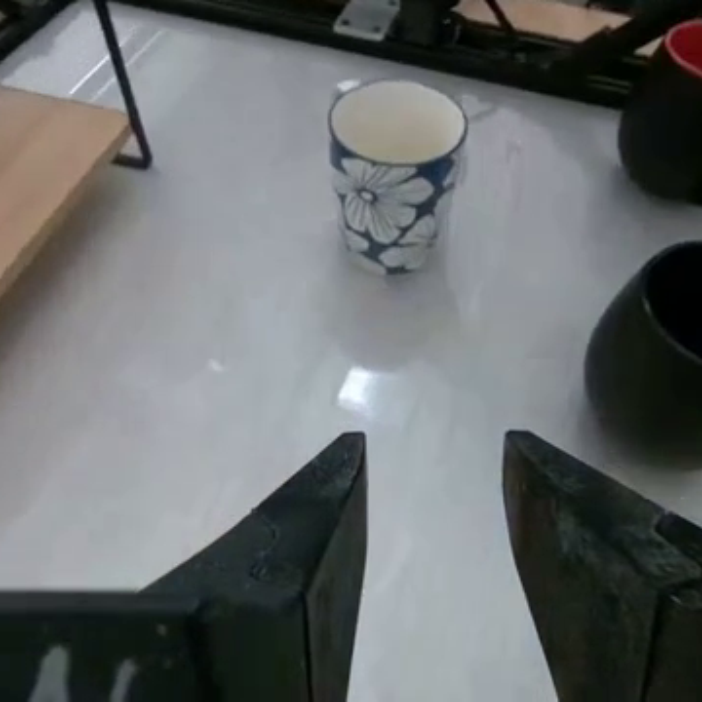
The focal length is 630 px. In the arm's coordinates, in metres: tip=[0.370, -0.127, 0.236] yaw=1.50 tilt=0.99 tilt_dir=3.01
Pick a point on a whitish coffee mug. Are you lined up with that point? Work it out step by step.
Whitish coffee mug: at (396, 123)
Going straight down, the gripper lands at: (350, 694)
Offset right in the picture ≈ 0.014 m
Offset up in the picture ≈ 0.293 m
Picture right, in the arm's axes = (cos(yaw), sin(yaw)) = (cos(1.50), sin(1.50)) = (0.071, 0.997)
Picture up, in the arm's axes = (-sin(yaw), cos(yaw)) = (-0.997, 0.071)
Move = offset right × picture right + offset up × picture up = 0.014 × (0.071, 0.997) + 0.293 × (-0.997, 0.071) = (-0.291, 0.035) m
Target = tip + move = (0.370, -0.127) + (-0.291, 0.035) = (0.079, -0.092) m
Distance to move = √((-0.291)² + 0.035²) = 0.293 m
Lined up (within 0.02 m)? 0.293 ≥ 0.02, so no
